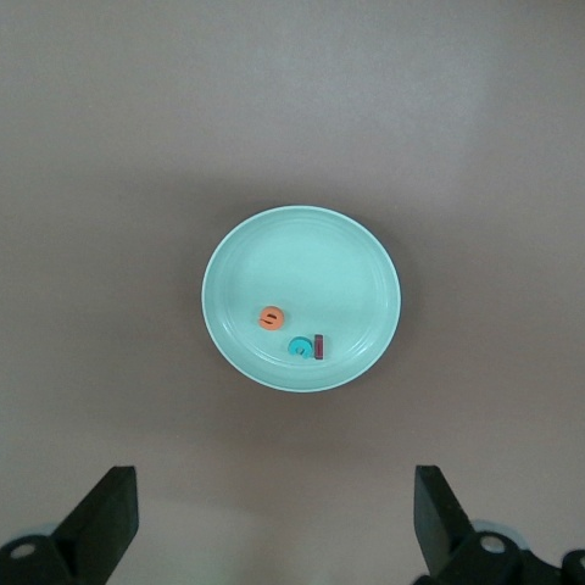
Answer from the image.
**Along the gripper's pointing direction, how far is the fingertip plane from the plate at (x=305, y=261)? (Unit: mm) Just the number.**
322

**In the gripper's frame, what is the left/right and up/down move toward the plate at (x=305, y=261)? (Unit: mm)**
8 to the right and 71 up

